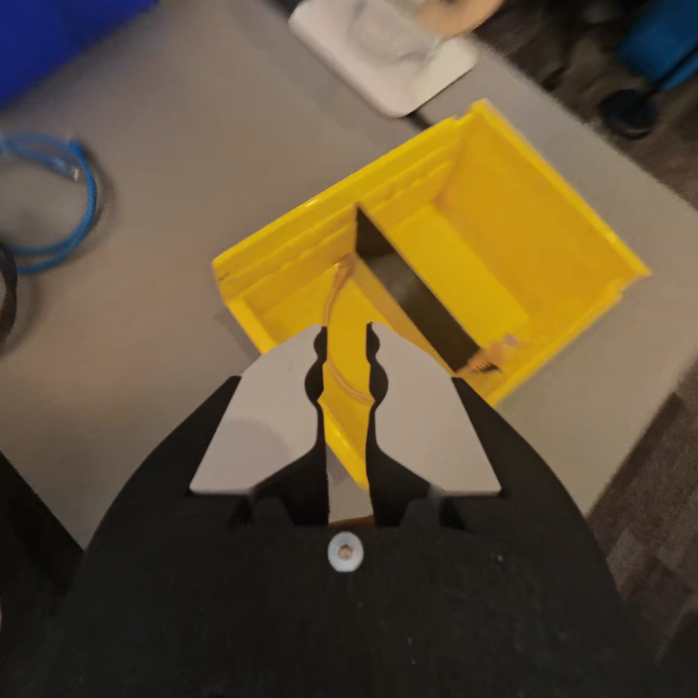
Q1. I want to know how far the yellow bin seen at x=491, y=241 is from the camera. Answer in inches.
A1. That's 13.2 in.

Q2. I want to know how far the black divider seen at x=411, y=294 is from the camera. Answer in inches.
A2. That's 11.4 in.

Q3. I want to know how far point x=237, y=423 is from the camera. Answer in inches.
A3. That's 3.0 in.

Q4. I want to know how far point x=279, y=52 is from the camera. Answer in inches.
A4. That's 15.6 in.

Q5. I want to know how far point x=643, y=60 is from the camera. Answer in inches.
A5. That's 50.7 in.

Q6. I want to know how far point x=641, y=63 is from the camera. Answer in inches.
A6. That's 51.3 in.

